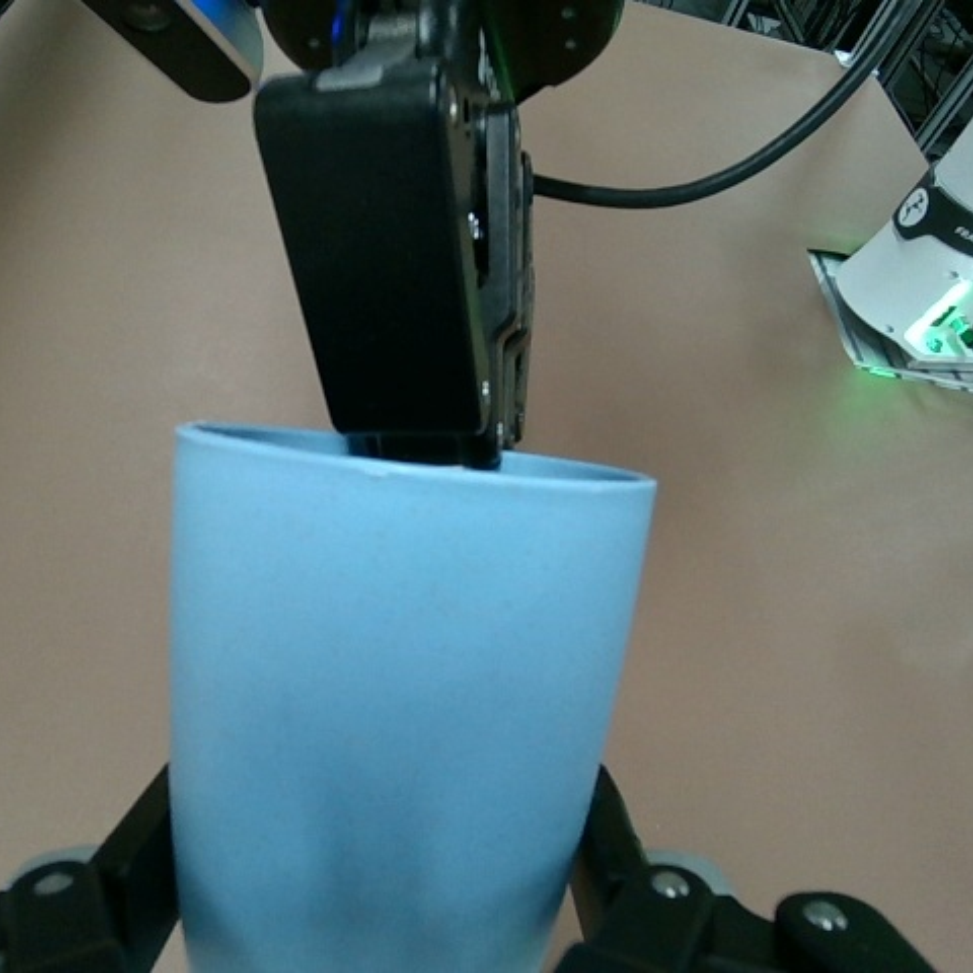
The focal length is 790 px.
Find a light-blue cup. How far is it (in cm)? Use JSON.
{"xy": [400, 633], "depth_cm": 10.0}
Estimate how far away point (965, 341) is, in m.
0.82
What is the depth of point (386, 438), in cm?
17.8
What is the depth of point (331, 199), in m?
0.15
